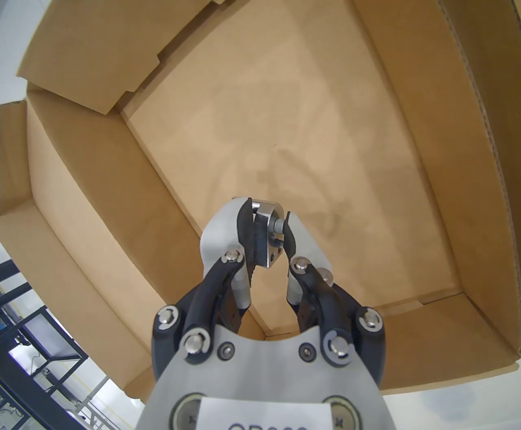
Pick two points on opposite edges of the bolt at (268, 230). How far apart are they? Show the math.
True size ≈ 4.6 cm
Endpoints: (267, 202), (271, 266)
Size in the image = √((271 − 267)² + (266 − 202)²) = 64 px
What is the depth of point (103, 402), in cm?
223.2
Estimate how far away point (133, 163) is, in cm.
16.5
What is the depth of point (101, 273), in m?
0.205
